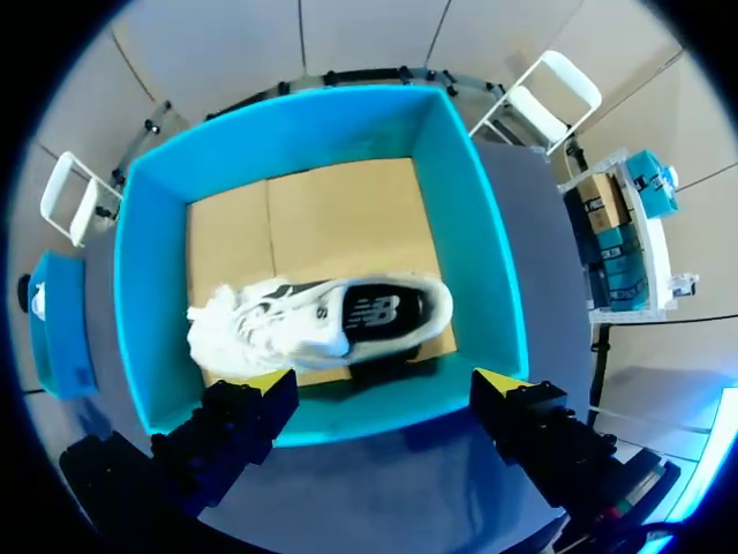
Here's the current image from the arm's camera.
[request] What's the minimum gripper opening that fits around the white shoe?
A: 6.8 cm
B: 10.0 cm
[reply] A
